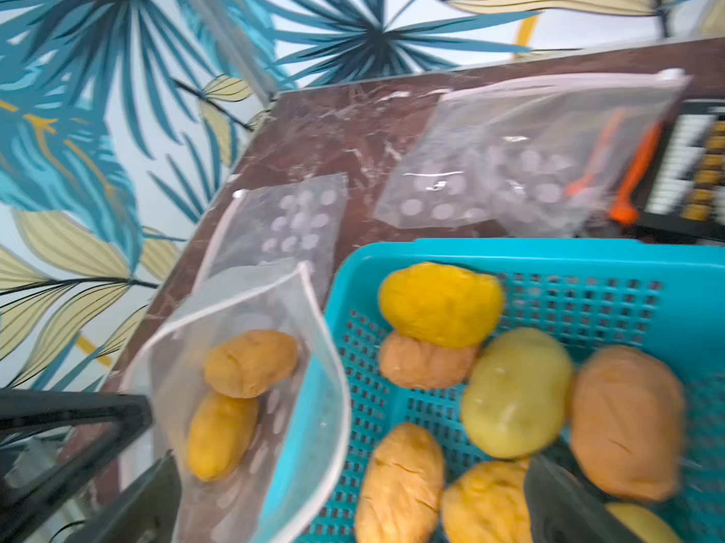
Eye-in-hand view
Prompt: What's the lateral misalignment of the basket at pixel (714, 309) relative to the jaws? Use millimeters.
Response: Estimate: 203 millimeters to the right.

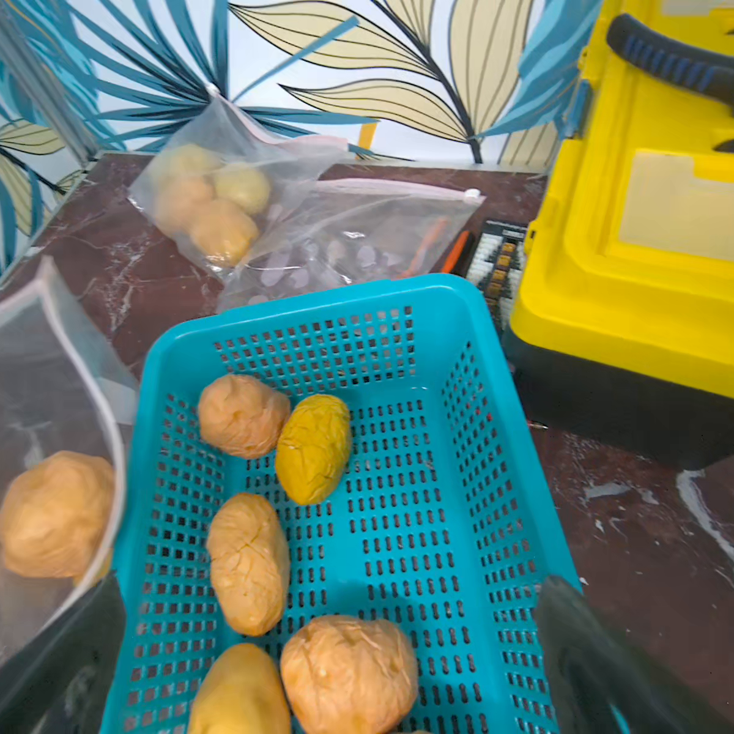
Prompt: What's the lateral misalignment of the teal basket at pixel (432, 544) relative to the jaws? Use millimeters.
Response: Estimate: 83 millimeters to the right.

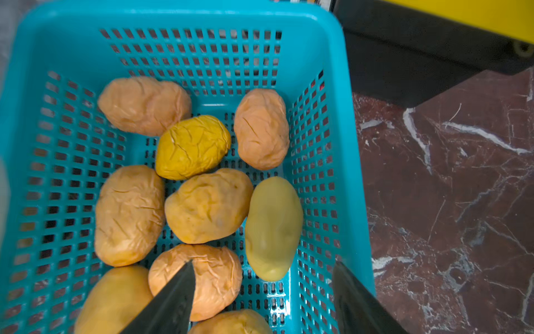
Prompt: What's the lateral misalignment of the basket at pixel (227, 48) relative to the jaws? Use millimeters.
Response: Estimate: 37 millimeters to the left.

